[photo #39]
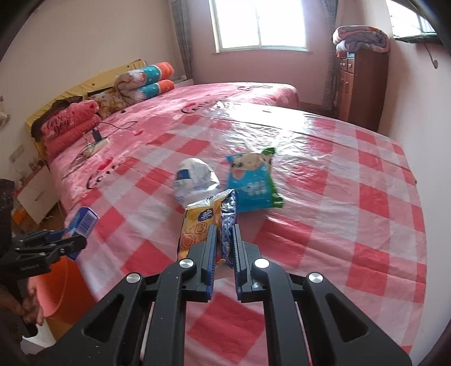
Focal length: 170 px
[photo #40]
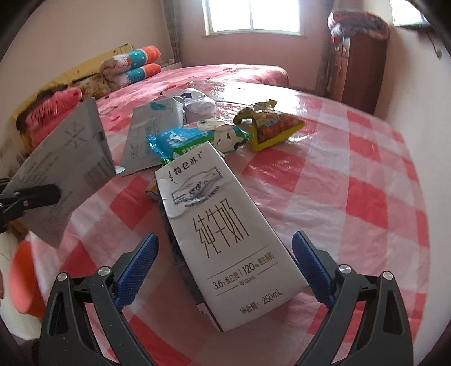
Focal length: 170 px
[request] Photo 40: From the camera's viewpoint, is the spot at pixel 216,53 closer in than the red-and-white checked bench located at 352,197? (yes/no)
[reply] No.
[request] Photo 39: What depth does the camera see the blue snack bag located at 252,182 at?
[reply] Roughly 20.7cm.
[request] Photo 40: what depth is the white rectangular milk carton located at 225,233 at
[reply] 9.6cm, roughly.
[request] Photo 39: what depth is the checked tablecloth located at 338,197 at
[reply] 20.3cm.
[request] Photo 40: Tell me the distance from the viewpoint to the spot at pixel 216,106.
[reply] Approximately 30.6cm.
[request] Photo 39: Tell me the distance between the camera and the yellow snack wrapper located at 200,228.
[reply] Estimated at 14.0cm.
